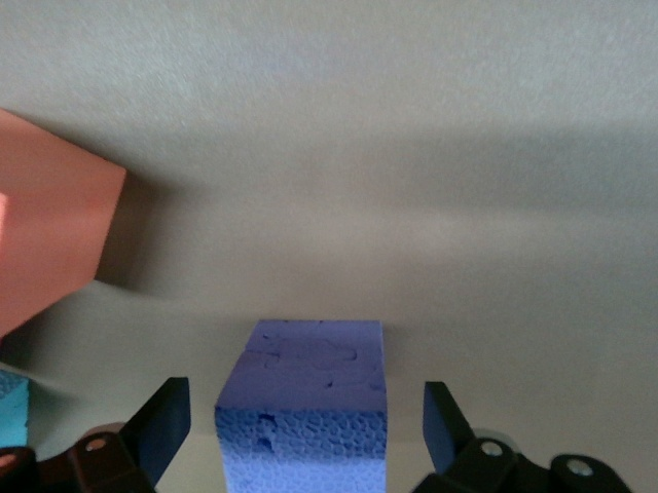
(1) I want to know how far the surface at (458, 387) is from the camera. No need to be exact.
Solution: About 20cm.
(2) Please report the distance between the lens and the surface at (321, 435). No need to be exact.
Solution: About 13cm.
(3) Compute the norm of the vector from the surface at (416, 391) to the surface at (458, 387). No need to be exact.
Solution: About 2cm.
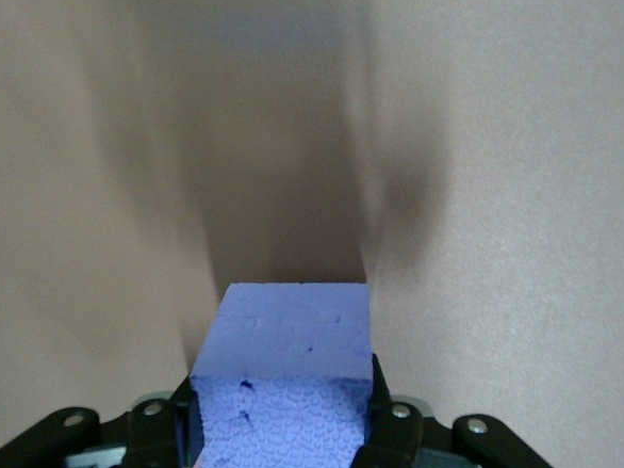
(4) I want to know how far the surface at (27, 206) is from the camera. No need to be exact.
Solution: About 20cm.
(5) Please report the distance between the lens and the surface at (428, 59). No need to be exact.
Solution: About 14cm.
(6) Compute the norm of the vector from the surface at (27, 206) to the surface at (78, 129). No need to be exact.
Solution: About 5cm.
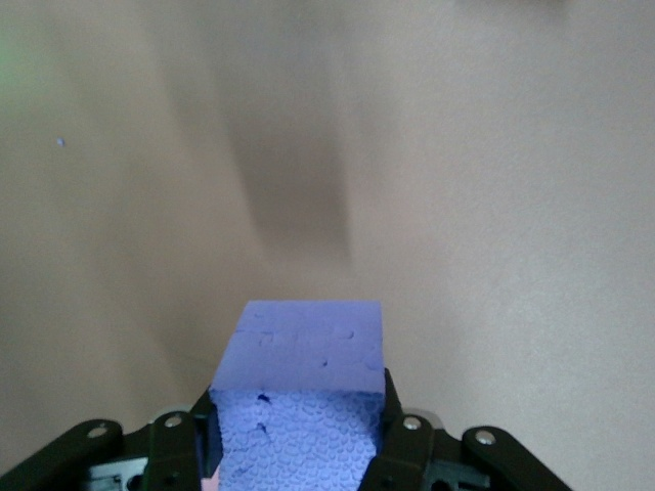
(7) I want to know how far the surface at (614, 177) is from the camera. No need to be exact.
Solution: About 23cm.
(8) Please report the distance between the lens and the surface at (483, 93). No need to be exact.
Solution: About 23cm.
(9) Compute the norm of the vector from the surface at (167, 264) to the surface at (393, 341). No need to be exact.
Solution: About 19cm.
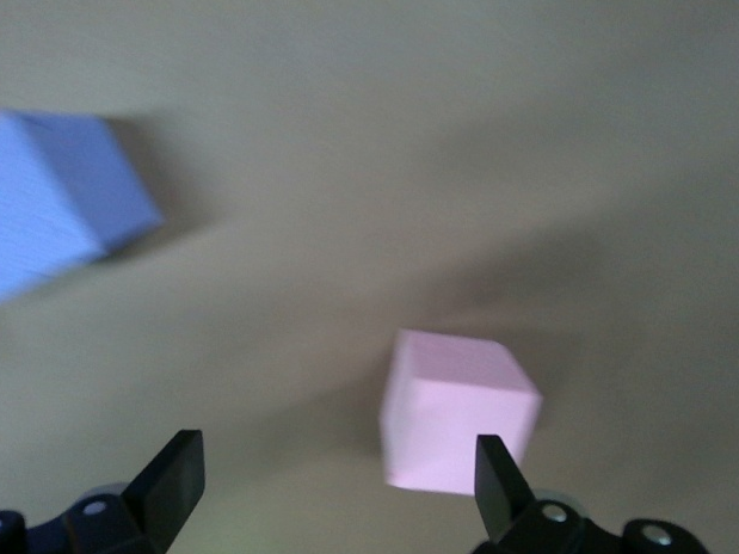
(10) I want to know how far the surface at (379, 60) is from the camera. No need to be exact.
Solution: About 23cm.
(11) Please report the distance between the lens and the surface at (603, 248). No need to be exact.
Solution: About 26cm.
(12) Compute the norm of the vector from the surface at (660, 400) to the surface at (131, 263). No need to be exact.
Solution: About 33cm.
